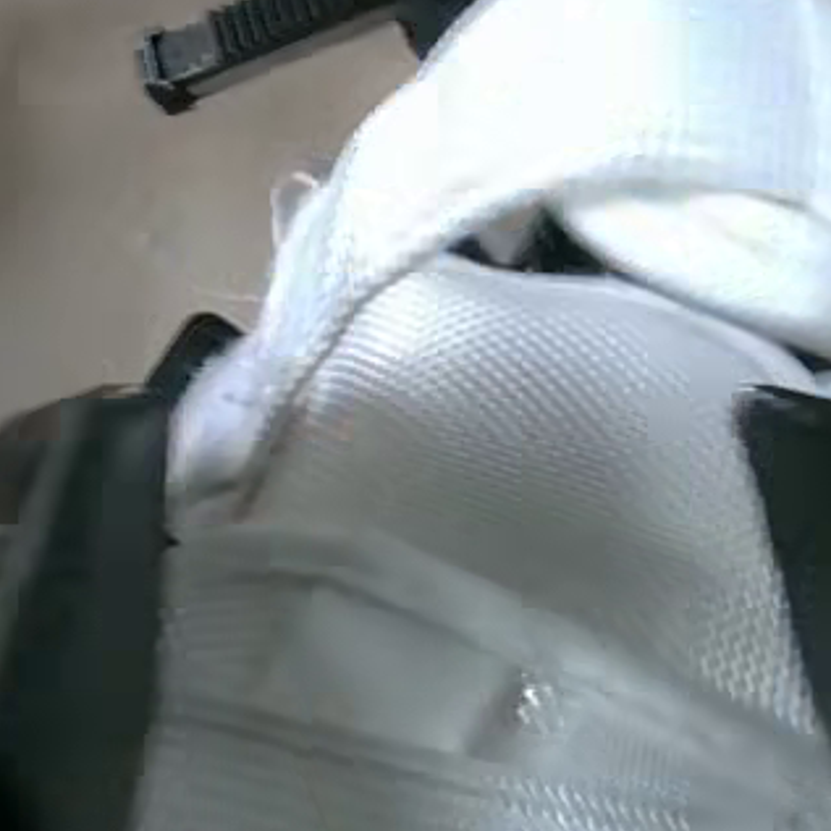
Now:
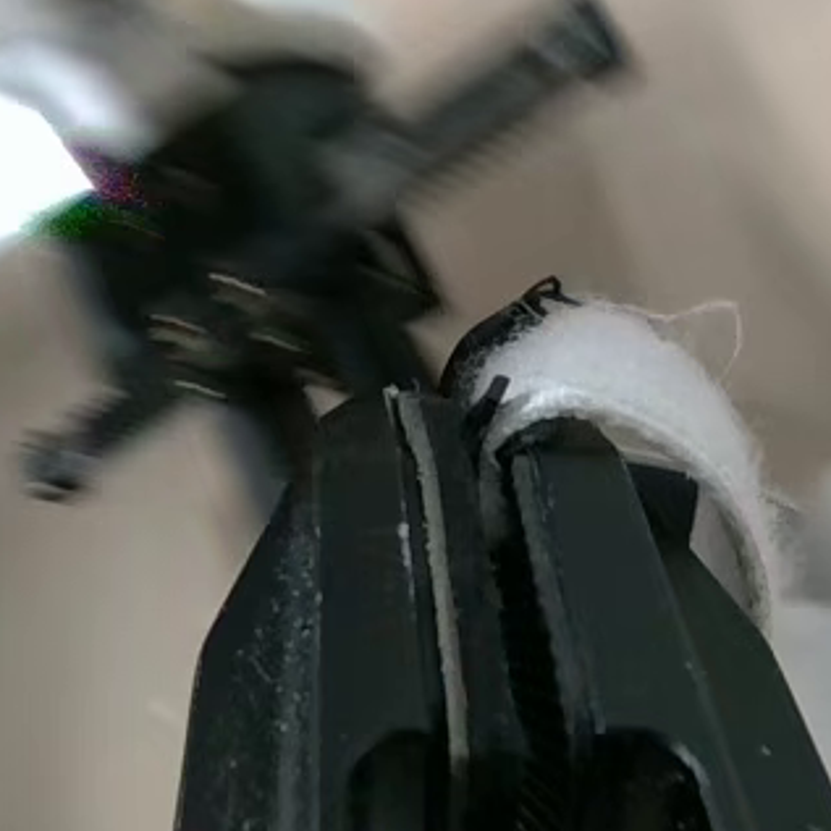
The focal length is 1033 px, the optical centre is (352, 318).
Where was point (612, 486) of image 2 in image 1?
on the gripper
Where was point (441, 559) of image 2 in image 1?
on the gripper
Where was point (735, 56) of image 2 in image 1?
out of view
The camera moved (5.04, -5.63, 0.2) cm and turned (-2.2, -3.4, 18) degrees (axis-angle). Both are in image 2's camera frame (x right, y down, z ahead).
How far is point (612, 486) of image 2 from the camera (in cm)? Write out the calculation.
In image 1: it moves with the camera, so can't triangulate
Depth ~ 7.1 cm
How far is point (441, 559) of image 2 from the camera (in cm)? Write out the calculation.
In image 1: it moves with the camera, so can't triangulate
Depth ~ 6.5 cm
